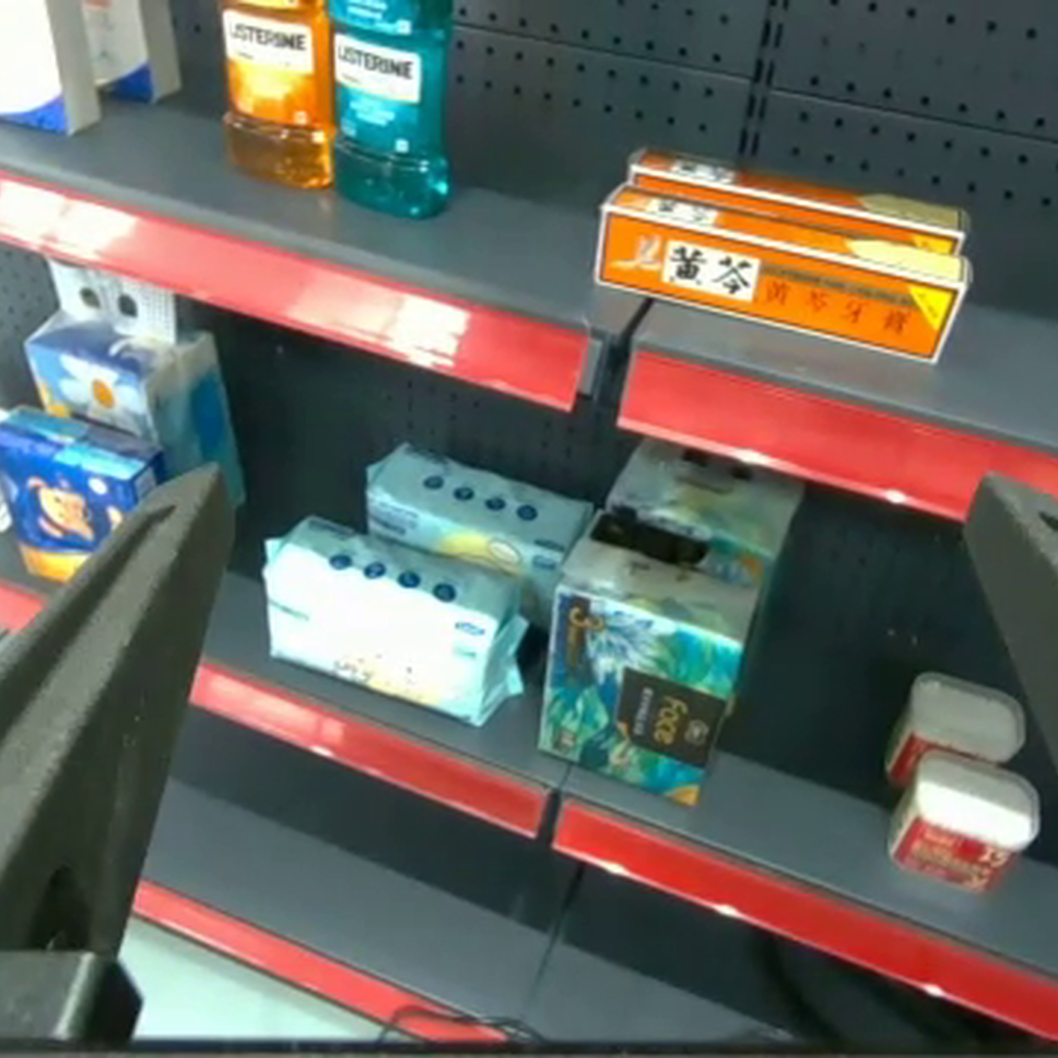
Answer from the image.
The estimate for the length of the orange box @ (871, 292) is 181 millimeters.
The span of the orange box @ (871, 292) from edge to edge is 52 millimeters.
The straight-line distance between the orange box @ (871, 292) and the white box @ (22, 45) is 532 millimeters.
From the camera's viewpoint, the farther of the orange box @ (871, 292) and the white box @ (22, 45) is the white box.
